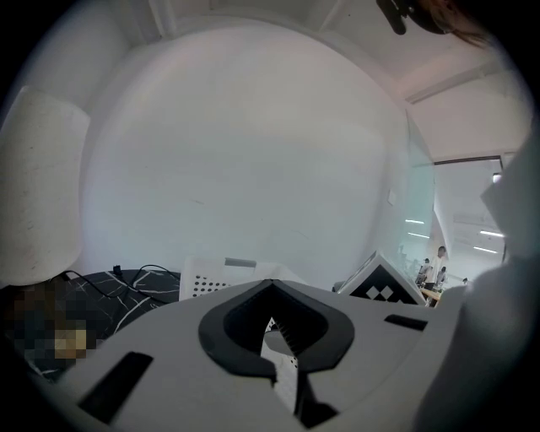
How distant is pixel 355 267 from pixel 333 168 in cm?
58.7

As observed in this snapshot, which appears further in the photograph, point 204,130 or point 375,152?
point 375,152

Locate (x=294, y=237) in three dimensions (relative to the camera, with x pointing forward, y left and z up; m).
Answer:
(0.535, -0.101, -0.088)

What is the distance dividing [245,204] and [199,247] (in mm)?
248

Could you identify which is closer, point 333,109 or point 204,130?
point 204,130

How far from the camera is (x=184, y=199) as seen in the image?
16.80 inches

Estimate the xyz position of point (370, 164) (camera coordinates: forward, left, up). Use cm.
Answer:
(60.5, -59.1, 31.3)

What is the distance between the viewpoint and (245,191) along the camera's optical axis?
474mm

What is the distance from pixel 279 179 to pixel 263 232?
22.3 cm

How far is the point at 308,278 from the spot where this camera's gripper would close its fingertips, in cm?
55.9

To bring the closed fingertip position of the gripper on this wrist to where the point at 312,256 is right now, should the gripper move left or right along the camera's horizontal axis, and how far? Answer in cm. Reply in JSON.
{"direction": "right", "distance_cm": 18.9}

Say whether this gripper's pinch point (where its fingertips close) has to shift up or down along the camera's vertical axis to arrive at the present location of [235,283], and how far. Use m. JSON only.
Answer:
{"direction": "down", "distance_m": 0.105}

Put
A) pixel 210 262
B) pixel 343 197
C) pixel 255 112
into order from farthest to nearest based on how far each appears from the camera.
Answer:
pixel 343 197
pixel 255 112
pixel 210 262

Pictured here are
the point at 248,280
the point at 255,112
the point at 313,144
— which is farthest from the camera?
the point at 313,144

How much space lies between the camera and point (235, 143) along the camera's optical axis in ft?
1.469

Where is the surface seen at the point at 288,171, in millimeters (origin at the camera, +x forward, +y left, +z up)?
(502, -72, 186)

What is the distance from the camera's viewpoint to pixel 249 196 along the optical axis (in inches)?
18.86

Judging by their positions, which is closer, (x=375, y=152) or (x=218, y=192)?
(x=218, y=192)

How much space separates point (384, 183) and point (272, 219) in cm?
77.0

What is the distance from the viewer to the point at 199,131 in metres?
0.412

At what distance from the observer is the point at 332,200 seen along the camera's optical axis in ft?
1.840

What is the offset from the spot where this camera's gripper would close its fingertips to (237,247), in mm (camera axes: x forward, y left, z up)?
(377, 138, -68)

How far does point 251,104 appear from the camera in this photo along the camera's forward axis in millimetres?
440

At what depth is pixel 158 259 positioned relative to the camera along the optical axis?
0.416 m

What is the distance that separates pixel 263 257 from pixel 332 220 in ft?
1.182

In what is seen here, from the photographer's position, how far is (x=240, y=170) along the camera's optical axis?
0.462m

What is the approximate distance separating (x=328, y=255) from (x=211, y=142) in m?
0.726
